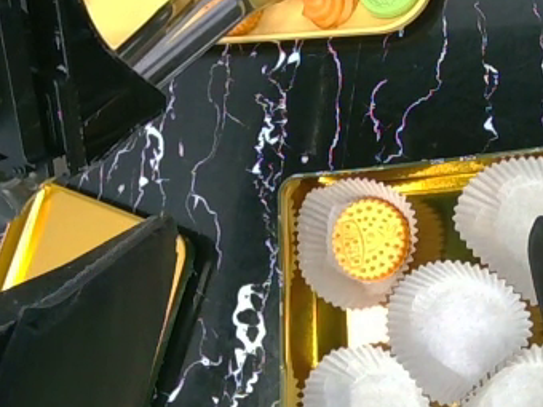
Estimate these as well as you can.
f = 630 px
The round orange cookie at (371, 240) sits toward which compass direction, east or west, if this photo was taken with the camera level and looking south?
West
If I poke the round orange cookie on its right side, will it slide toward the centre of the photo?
Yes
